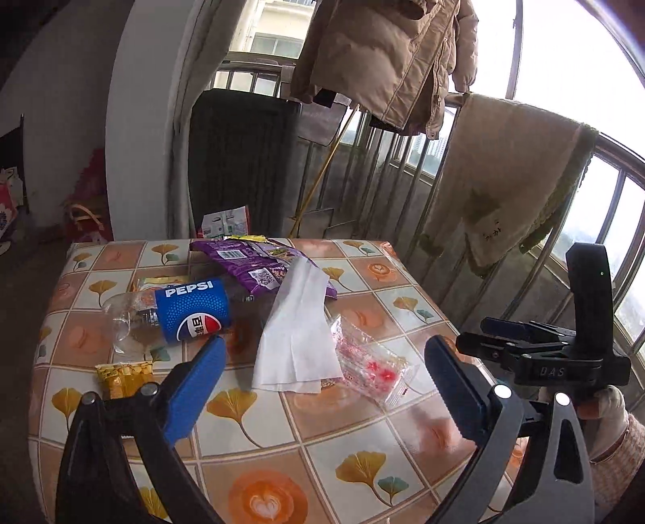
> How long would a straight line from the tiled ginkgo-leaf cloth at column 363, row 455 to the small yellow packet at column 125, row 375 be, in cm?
~24 cm
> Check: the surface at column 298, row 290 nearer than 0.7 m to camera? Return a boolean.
true
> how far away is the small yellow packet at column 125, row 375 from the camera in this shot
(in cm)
~17 cm
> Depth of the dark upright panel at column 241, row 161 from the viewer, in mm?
~908 mm
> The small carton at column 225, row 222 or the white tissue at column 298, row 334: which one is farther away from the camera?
the small carton
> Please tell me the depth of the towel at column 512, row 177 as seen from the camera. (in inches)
~22 in
